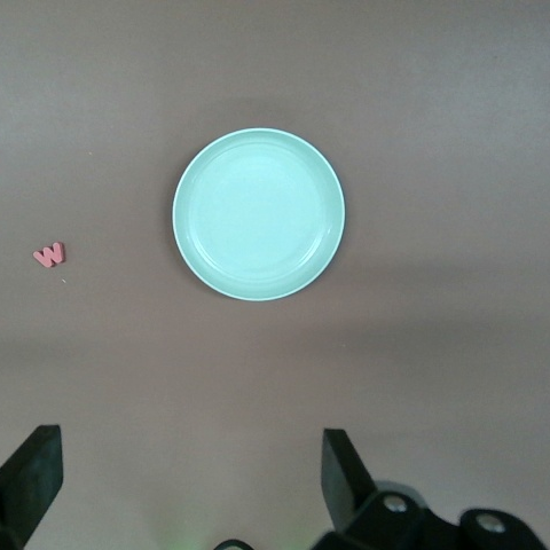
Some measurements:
Question: Gripper needs to go left or right to reach the blue plate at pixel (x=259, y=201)?
Answer: The answer is right.

Question: In the direction the gripper is pointing, how far off is the blue plate? Answer in millimeters.
Answer: 377 millimeters from the fingertips.

Question: up or down in the picture so the gripper points at the blue plate
Answer: The answer is up.

